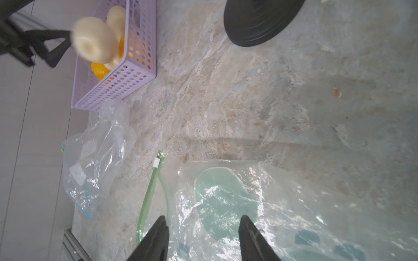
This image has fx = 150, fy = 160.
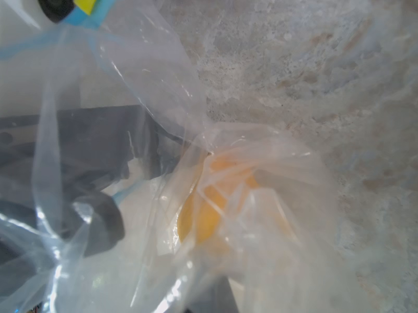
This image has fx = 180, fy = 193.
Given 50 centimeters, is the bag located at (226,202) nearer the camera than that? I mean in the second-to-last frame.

Yes.

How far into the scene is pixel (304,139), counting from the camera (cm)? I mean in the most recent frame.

13.6 centimeters, roughly.

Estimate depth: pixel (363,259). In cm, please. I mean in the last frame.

Maybe 12.2 centimeters.

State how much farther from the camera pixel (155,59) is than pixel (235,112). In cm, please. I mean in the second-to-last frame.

About 14.2 centimeters further away.

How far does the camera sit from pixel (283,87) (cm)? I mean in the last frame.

The depth is 14.2 centimeters.

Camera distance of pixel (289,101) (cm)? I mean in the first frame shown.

18.3 centimeters or so.

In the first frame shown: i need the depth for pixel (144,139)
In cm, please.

It's roughly 36.0 centimeters from the lens.

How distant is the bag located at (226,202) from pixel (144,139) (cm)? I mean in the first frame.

Close to 24.5 centimeters.

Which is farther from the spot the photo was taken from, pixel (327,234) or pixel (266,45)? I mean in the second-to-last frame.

That would be pixel (266,45).

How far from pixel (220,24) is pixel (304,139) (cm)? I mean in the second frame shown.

My estimate is 12.0 centimeters.

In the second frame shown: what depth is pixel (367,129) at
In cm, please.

Close to 12.1 centimeters.

